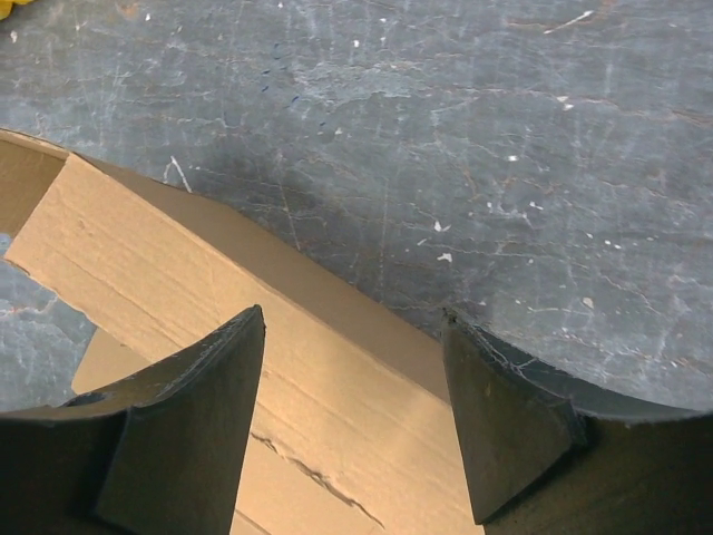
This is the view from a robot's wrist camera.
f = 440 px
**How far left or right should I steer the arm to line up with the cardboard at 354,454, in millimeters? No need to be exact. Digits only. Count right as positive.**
1

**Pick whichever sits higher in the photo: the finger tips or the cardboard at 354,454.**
the finger tips

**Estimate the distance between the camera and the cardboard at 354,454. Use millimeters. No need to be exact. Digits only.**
177

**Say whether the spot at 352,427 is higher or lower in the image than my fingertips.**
lower

